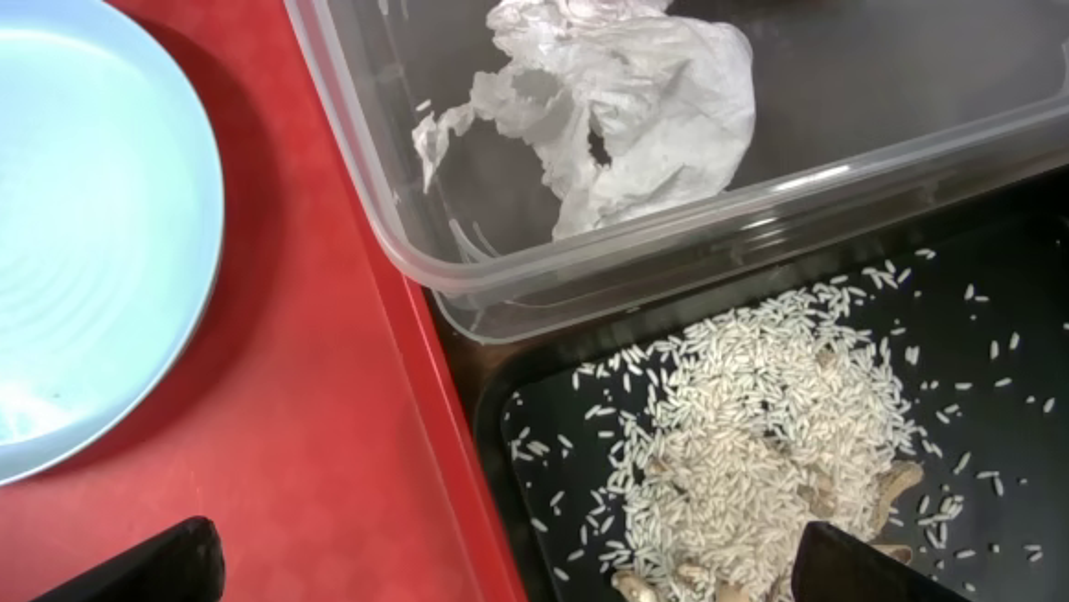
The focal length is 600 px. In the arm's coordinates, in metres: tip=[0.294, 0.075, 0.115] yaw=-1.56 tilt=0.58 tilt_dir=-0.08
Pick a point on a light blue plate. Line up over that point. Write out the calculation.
Light blue plate: pixel (74, 177)
Where the gripper would land: (489, 478)
Offset right in the image ≈ -0.157 m
Offset up in the image ≈ 0.110 m
Image right, in the arm's axes = (cos(yaw), sin(yaw)) = (cos(-1.56), sin(-1.56)) = (0.011, -1.000)
Image up, in the arm's axes = (-sin(yaw), cos(yaw)) = (1.000, 0.011)
Move = offset right * image right + offset up * image up = -0.157 * (0.011, -1.000) + 0.110 * (1.000, 0.011) = (0.108, 0.158) m
New position = tip + move = (0.294, 0.075) + (0.108, 0.158) = (0.402, 0.233) m
Length of the move = sqrt(0.108^2 + 0.158^2) = 0.191 m
Lined up already (within 0.02 m)? 0.191 >= 0.02, so no
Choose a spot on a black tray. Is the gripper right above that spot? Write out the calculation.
Black tray: pixel (1011, 245)
Where the gripper would land: (489, 478)
Offset right in the image ≈ 0.209 m
Offset up in the image ≈ 0.090 m
Image right, in the arm's axes = (cos(yaw), sin(yaw)) = (cos(-1.56), sin(-1.56)) = (0.011, -1.000)
Image up, in the arm's axes = (-sin(yaw), cos(yaw)) = (1.000, 0.011)
Move = offset right * image right + offset up * image up = 0.209 * (0.011, -1.000) + 0.090 * (1.000, 0.011) = (0.092, -0.208) m
New position = tip + move = (0.294, 0.075) + (0.092, -0.208) = (0.386, -0.133) m
Length of the move = sqrt(0.092^2 + (-0.208)^2) = 0.227 m
Lined up (within 0.02 m)? 0.227 >= 0.02, so no
